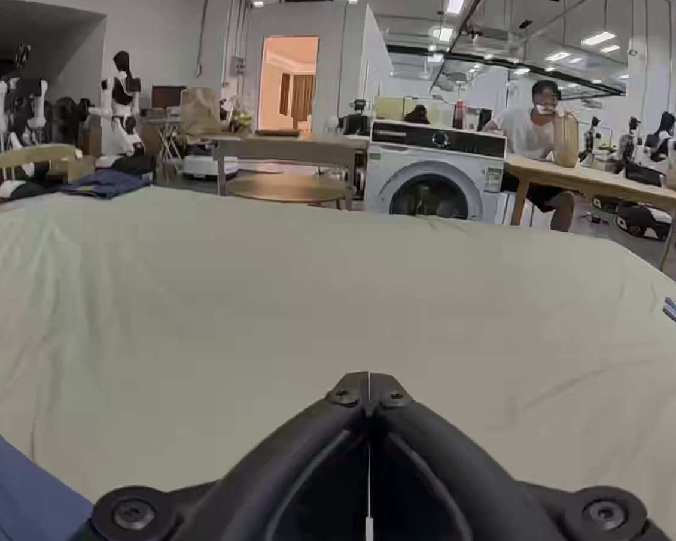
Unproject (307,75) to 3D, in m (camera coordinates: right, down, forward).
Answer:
(-0.649, -3.646, 5.710)

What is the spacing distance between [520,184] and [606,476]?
1332 mm

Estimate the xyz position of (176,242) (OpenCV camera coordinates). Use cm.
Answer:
(-34.7, -5.1, 67.8)

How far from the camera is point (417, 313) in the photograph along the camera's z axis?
1.643ft

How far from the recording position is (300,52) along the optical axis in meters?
5.538

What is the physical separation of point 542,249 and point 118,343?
0.929 meters

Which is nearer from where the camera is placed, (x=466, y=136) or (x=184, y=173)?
(x=466, y=136)

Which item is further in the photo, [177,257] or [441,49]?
[441,49]

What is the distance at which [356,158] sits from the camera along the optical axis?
161.8 centimetres

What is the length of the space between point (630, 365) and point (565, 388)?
0.471 ft

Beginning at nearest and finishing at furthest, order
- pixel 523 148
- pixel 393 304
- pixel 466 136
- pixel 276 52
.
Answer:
pixel 393 304 < pixel 466 136 < pixel 523 148 < pixel 276 52

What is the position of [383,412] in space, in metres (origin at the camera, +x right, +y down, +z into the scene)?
(0.012, 0.038, 0.087)

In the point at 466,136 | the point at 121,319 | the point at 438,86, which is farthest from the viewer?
the point at 438,86

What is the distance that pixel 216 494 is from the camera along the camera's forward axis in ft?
0.191

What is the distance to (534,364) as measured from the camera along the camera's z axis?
0.386 m

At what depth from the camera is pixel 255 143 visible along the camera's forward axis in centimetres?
155.0

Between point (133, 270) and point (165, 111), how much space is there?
16.763 feet

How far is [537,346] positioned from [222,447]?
1.349ft

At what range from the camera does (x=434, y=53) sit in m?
6.079

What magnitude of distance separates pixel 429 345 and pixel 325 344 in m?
0.134

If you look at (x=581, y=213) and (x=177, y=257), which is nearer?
(x=177, y=257)

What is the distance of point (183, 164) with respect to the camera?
3782 mm

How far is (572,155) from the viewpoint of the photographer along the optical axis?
147.1cm
